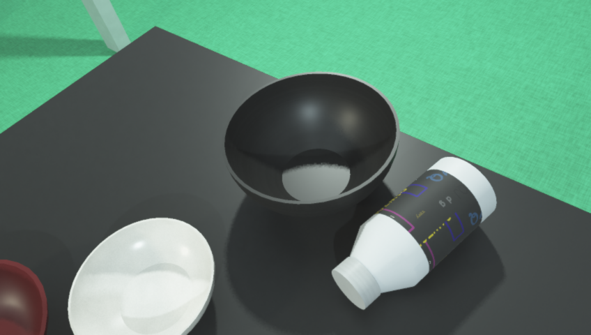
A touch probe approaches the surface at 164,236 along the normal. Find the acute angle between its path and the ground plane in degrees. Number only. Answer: 41
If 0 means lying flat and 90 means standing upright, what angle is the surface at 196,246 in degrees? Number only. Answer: 50
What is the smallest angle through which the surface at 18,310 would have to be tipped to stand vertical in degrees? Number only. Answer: 64
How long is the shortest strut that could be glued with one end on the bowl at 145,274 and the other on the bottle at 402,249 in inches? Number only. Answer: 3.0
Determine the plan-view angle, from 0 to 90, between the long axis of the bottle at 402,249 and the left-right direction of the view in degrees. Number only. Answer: 39
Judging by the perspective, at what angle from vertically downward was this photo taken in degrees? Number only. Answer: 39
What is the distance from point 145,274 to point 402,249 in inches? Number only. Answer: 7.3
